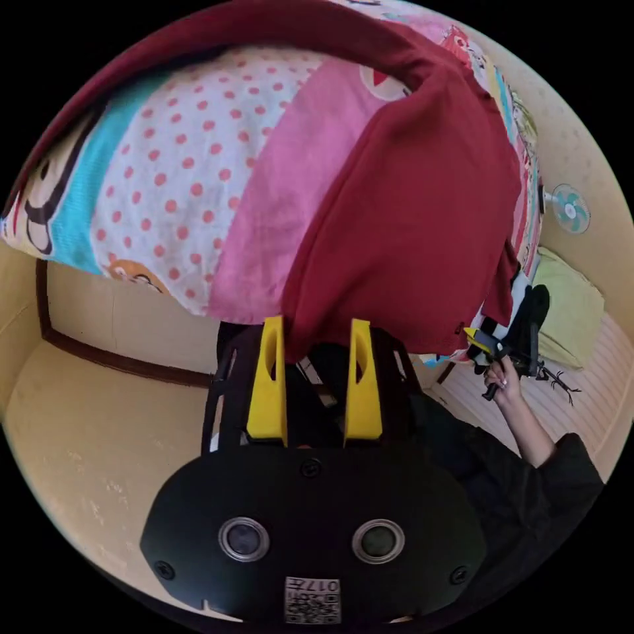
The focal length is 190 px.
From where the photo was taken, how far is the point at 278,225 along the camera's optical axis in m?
0.13

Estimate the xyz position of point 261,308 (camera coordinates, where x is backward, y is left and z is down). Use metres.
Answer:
(-0.171, 0.055, -0.014)

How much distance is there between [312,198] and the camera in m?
0.13

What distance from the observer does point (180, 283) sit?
0.397ft

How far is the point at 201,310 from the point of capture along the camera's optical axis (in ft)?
0.50

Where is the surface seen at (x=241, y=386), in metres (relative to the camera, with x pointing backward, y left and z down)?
(-0.076, 0.035, 0.028)

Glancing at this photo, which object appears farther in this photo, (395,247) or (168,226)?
(395,247)

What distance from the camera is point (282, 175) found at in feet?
0.36

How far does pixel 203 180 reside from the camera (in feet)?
0.29

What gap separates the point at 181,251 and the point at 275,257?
73mm

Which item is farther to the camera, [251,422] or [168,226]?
[168,226]

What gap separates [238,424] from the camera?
0.203 ft

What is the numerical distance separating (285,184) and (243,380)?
132 millimetres

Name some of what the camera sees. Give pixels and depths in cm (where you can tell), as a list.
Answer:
- patterned bedsheet (199, 171)
- red long sleeve (403, 217): 15.6 cm

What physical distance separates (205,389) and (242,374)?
100.3 centimetres

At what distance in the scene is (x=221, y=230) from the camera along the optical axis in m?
0.11

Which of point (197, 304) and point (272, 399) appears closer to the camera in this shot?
point (272, 399)

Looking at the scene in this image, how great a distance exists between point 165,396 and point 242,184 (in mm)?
985
